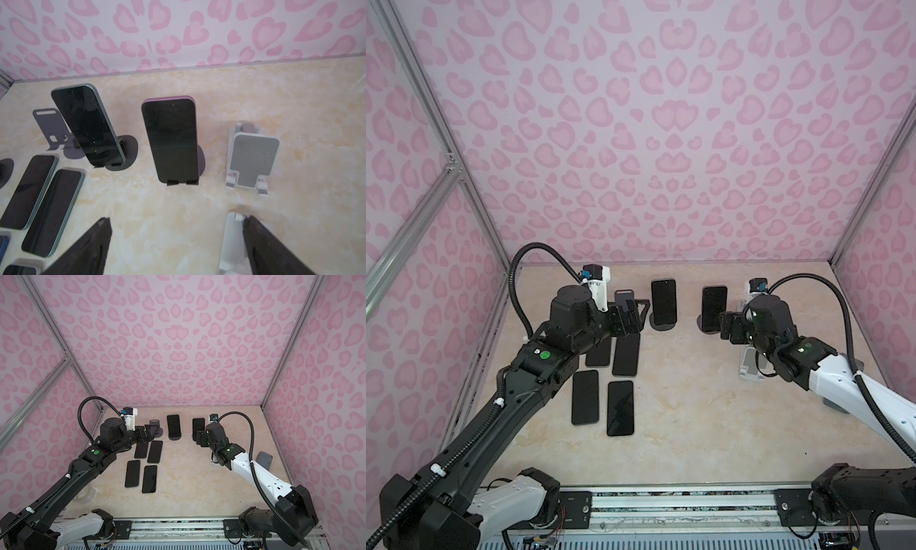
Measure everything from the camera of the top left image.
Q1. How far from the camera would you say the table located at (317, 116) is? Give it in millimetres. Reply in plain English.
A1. The distance between the lens and the table located at (317, 116) is 323 mm.

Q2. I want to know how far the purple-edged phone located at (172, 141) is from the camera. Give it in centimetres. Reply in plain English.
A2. The distance from the camera to the purple-edged phone located at (172, 141) is 22.6 cm.

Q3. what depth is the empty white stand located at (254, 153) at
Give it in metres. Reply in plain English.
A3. From where the picture was taken, the empty white stand located at (254, 153) is about 0.240 m away.

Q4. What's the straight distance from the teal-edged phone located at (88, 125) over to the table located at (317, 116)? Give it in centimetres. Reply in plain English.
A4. distance from the teal-edged phone located at (88, 125) to the table located at (317, 116) is roughly 43.9 cm

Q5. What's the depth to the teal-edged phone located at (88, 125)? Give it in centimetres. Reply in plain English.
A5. The range from the camera to the teal-edged phone located at (88, 125) is 25.6 cm.

